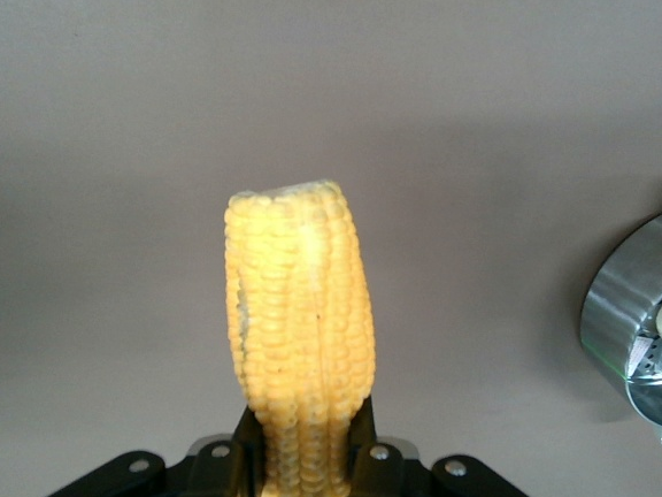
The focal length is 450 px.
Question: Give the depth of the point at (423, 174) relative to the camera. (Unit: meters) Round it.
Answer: I'd say 0.40 m.

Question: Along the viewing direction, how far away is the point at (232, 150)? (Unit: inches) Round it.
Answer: The camera is 15 in from the point at (232, 150).

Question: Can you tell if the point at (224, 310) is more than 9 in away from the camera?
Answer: Yep.

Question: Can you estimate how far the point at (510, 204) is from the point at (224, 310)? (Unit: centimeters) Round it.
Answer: 30 cm or so.

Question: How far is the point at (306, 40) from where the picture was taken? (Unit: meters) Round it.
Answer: The depth is 0.35 m.

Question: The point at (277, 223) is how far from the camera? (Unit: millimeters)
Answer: Estimated at 120 mm.

